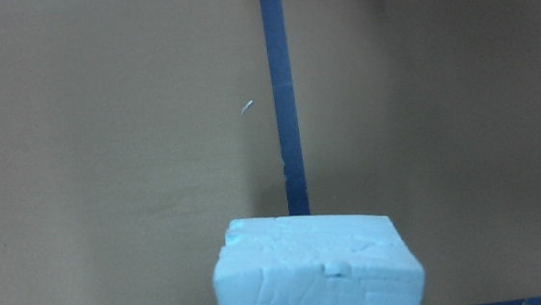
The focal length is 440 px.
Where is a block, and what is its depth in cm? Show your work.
Location: (319, 293)
Opposite edges: (218, 303), (419, 303)
Apparent span = 419 - 218 = 201 px
Real span ≈ 6.2 cm
Depth = focal length · real span / apparent span = 440 · 6.2 / 201 = 13.6 cm
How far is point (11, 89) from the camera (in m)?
0.23
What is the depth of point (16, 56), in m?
0.22
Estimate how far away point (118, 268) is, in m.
0.23
